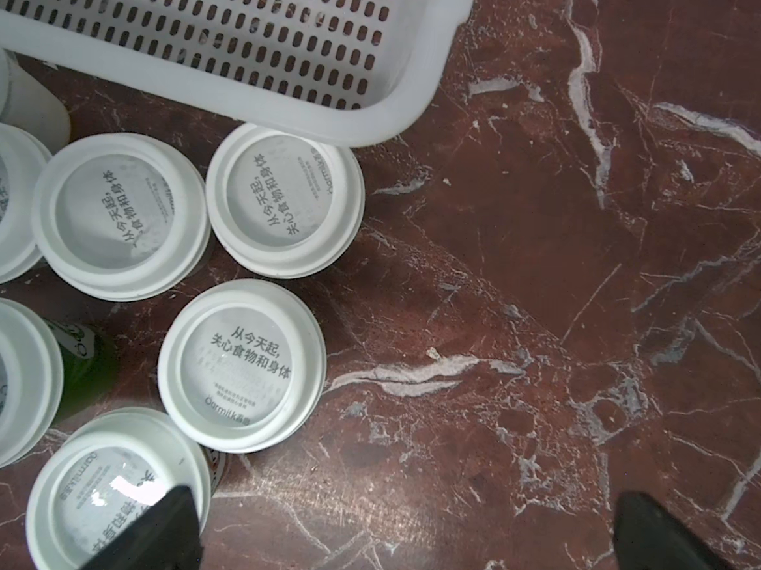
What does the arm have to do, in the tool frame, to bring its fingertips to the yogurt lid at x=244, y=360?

The TCP reaches the yogurt lid at x=244, y=360 after a tool-frame translation of 7.4 cm left, 3.7 cm down and 9.6 cm forward.

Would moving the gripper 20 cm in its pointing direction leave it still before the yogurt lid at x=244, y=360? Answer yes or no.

No

